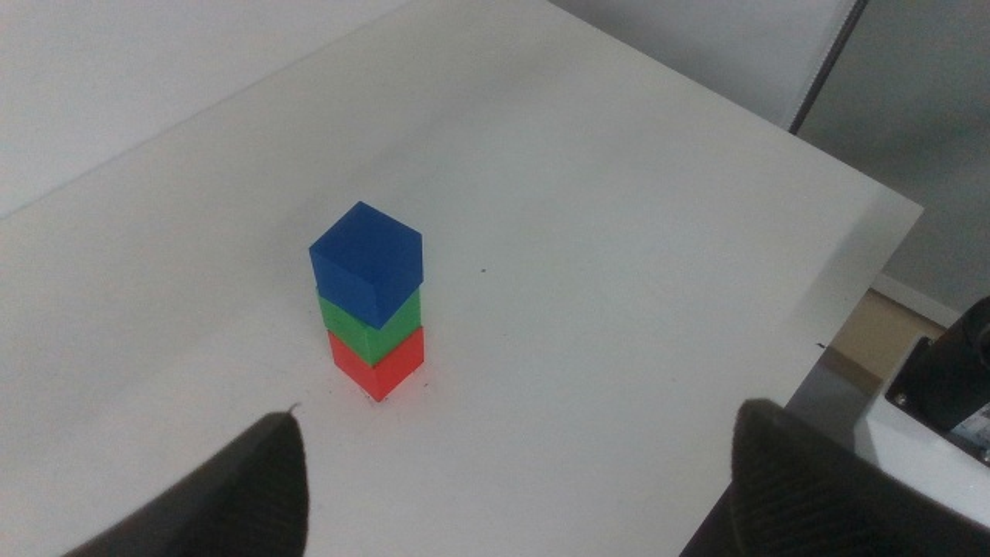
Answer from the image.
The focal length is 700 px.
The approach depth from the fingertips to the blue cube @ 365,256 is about 31 cm.
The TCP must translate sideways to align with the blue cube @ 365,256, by 8 cm left.
